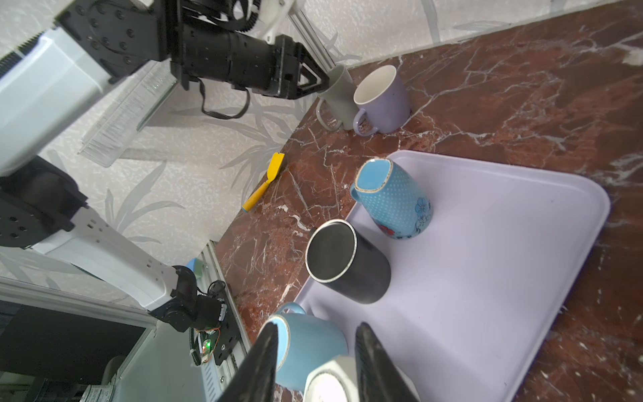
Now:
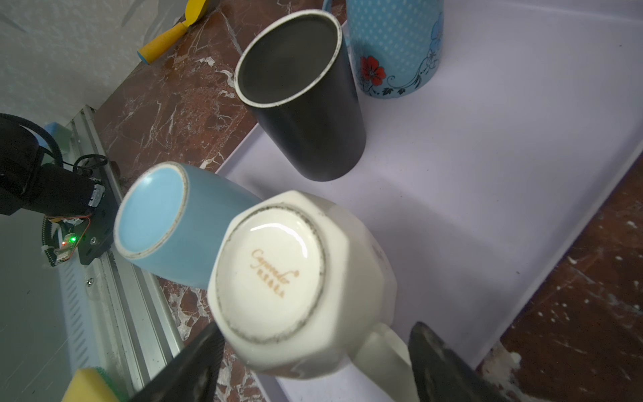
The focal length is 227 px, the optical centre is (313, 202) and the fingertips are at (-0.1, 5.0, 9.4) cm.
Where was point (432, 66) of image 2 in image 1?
[425, 220]
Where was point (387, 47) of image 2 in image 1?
[389, 222]
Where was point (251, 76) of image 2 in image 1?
[313, 258]
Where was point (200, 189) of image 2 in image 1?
[295, 332]
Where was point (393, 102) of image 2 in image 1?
[406, 241]
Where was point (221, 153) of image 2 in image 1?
[298, 279]
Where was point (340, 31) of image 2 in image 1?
[354, 233]
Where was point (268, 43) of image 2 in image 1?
[318, 238]
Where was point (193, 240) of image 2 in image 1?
[294, 364]
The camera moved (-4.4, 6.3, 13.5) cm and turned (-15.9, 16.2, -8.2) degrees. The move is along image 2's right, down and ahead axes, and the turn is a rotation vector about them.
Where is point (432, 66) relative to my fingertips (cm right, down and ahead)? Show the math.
Same point in image 1: (425, 220)
Lens distortion: small, but non-square pixels can throw off triangulation
Depth ≈ 20.5 cm
Right of the camera ≈ 10.8 cm
Down from the camera ≈ -11.5 cm
From the fingertips = (right, down, depth) − fingertips = (10.8, -11.5, 20.5) − (-0.1, 5.0, 9.4) = (10.9, -16.5, 11.1) cm
Between the fingers? no
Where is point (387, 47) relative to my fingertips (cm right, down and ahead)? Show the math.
Same point in image 1: (389, 222)
Lens distortion: small, but non-square pixels can throw off triangulation
Depth ≈ 18.3 cm
Right of the camera ≈ 6.0 cm
Down from the camera ≈ -11.7 cm
From the fingertips = (right, down, depth) − fingertips = (6.0, -11.7, 18.3) − (-0.1, 5.0, 9.4) = (6.1, -16.7, 8.9) cm
Between the fingers? no
